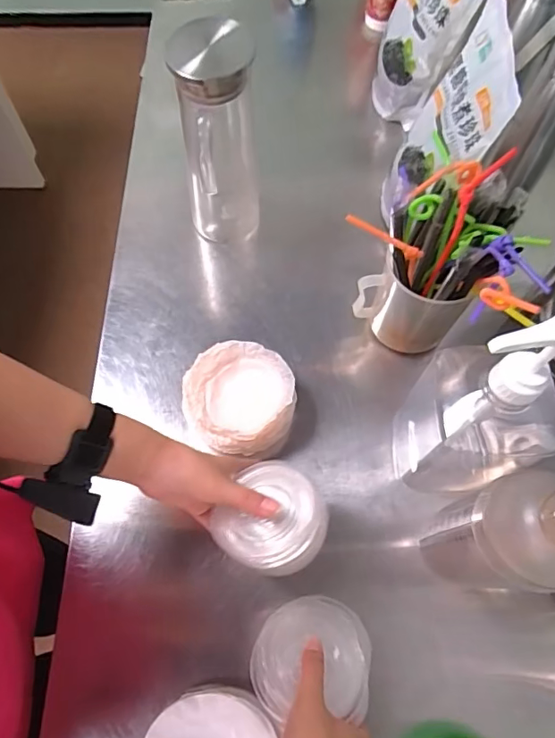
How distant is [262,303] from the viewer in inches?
27.93

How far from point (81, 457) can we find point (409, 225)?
1.394ft

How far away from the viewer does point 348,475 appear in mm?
616

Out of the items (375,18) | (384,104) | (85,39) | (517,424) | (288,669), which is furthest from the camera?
(85,39)

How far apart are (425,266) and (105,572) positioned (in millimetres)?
513

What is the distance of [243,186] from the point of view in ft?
2.569

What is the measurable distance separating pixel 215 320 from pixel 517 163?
451 mm

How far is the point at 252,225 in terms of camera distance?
768mm

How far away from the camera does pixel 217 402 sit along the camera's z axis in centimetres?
61.1

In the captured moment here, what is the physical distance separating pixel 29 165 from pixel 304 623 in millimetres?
1936

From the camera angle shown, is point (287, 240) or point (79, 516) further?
point (287, 240)

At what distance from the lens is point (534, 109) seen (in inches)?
26.34

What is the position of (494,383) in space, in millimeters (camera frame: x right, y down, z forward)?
(183, 13, 442)

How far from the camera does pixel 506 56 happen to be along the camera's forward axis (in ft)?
1.961

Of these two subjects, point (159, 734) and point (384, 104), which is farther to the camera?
point (384, 104)

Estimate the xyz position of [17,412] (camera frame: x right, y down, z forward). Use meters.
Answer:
(-0.216, 0.037, 0.403)

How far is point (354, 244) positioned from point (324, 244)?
0.140 ft

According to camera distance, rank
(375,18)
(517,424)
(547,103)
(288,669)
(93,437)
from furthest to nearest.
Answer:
(375,18), (547,103), (517,424), (288,669), (93,437)

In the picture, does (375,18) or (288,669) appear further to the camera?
(375,18)

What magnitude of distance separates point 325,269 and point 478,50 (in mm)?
306

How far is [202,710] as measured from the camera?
49.4 cm

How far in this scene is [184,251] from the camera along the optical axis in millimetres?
753

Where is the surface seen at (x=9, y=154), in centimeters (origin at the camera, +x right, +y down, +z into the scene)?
(-98.5, -78.4, 182.7)
